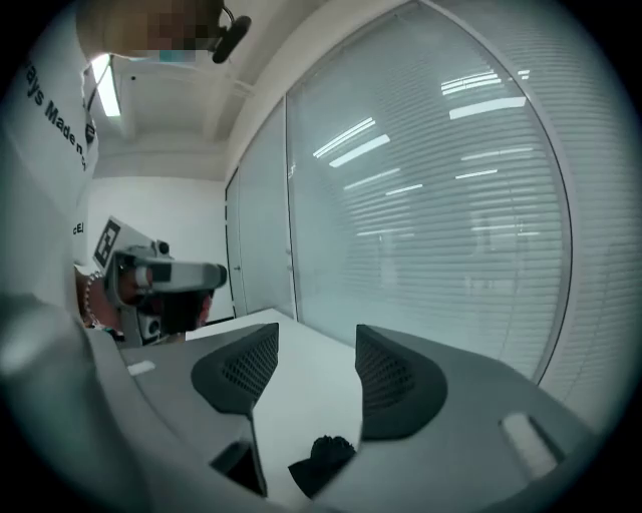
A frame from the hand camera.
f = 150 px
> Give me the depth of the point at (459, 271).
Around 0.316 meters.
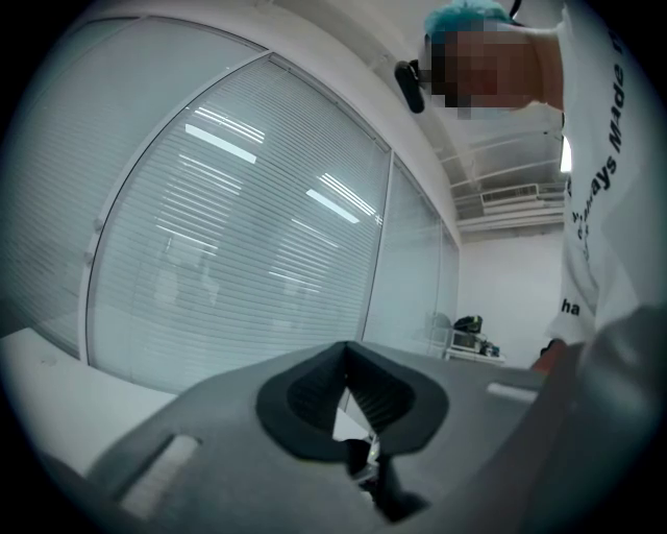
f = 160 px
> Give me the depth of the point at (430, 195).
Around 1.846 meters.
